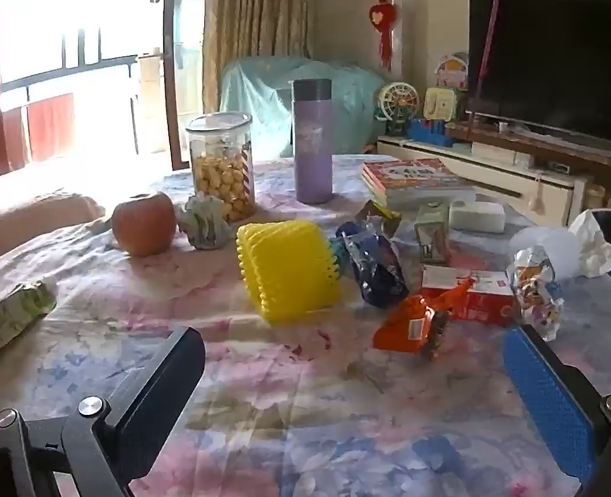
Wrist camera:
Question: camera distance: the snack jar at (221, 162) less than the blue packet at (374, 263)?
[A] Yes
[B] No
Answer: [B]

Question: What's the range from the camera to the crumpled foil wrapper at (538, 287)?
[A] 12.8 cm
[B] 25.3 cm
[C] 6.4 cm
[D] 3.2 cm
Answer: [B]

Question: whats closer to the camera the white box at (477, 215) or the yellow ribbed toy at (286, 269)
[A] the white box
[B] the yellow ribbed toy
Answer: [B]

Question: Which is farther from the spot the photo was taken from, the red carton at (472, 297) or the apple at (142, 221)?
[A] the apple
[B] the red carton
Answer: [A]

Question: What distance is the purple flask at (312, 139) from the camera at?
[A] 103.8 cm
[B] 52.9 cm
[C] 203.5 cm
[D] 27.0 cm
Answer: [B]

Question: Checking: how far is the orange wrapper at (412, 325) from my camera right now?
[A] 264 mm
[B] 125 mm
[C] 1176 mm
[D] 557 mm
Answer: [A]

